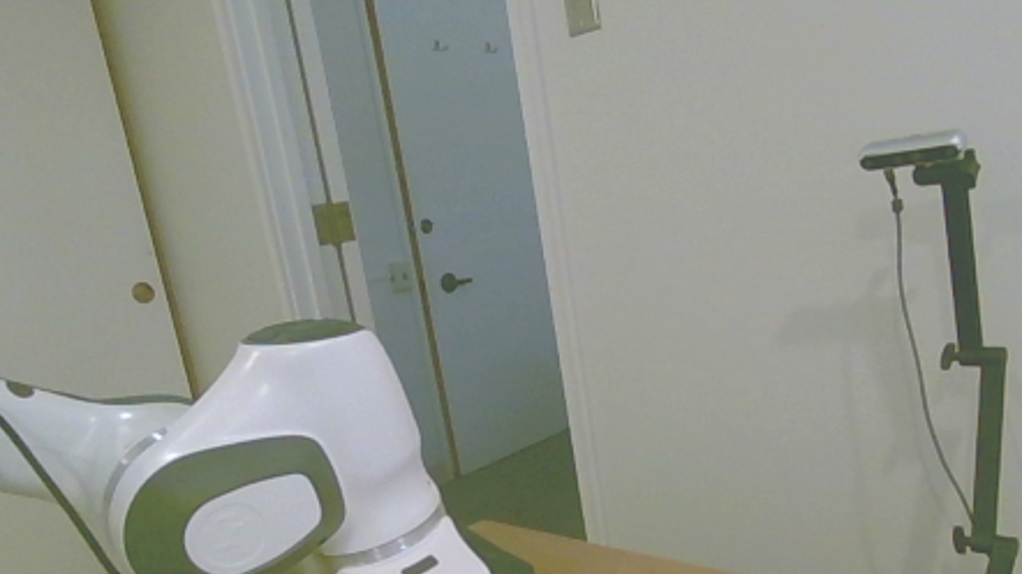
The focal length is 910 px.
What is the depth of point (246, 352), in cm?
50.9
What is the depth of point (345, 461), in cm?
51.7
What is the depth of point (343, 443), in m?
0.515
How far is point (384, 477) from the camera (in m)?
0.533
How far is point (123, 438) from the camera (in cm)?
52.3
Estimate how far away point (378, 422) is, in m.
0.525
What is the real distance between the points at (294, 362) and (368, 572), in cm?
13.2
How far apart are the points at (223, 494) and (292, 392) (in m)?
0.069
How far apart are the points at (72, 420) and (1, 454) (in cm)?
4.1
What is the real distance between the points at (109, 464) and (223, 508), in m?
0.100
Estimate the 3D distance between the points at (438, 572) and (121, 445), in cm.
19.2
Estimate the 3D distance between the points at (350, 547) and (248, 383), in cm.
11.3
